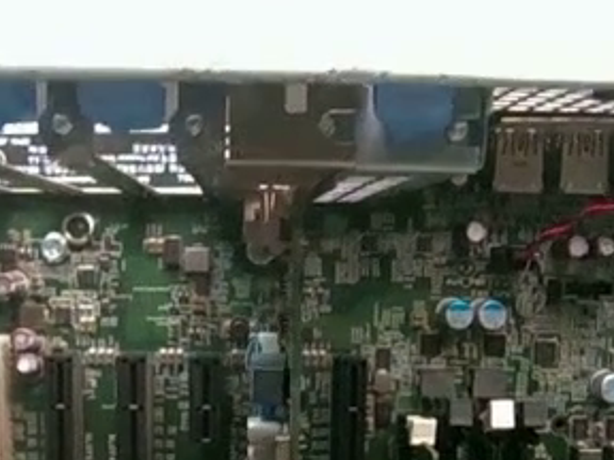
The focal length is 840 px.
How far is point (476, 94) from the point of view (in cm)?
13.2

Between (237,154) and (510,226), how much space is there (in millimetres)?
136

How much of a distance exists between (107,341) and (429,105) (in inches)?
5.70

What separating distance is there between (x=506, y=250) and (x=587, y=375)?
0.147ft

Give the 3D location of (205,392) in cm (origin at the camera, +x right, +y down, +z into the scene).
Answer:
(-2.8, 4.5, 22.9)

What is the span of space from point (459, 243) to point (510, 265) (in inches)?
0.61

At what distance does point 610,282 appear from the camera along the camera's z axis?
0.245 m

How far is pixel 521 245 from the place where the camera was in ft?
0.803

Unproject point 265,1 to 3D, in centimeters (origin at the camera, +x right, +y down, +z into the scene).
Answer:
(-0.5, -2.4, 9.1)

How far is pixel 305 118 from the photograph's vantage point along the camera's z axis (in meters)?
0.129

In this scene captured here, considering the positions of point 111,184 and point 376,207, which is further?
point 376,207

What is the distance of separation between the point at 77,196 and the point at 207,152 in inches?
4.49

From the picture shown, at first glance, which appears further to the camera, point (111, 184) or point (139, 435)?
point (139, 435)

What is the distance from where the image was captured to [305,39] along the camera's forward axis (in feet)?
0.301

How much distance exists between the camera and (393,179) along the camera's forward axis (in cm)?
16.0

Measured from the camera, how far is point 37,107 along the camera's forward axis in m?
0.127

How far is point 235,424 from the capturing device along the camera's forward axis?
0.239 m

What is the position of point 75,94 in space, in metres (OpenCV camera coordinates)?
(-0.035, -0.020, 0.128)

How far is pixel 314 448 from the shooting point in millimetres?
239

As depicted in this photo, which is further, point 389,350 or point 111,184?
point 389,350
